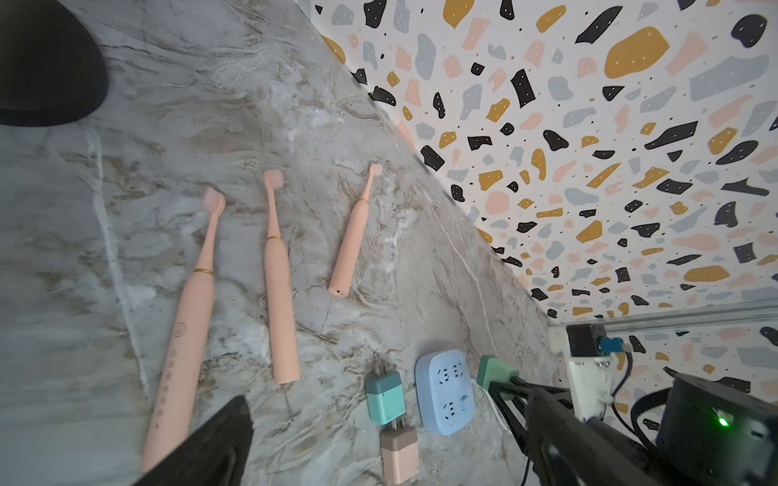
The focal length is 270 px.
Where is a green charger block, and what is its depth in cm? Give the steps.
Position in the image: (385, 385)
Endpoints: (367, 401), (403, 395)
Size in pixels = sqrt((403 - 367)^2 + (401 - 395)^2) = 36 px
Actual size: about 4.4 cm
Depth = focal length * actual size / size in pixels = 270 * 4.4 / 36 = 33.0 cm
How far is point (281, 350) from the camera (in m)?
0.258
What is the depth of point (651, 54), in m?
0.371
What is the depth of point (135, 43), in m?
0.261
